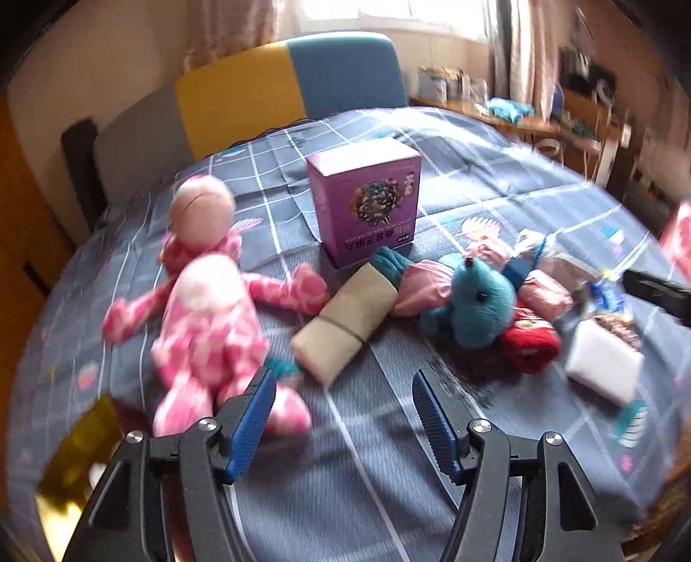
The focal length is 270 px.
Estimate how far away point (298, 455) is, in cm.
17.5
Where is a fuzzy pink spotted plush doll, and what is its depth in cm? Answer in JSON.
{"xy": [203, 320], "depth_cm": 16.8}
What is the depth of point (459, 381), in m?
0.20
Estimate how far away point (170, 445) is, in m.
0.07
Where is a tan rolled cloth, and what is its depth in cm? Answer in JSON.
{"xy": [343, 320], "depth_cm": 21.6}
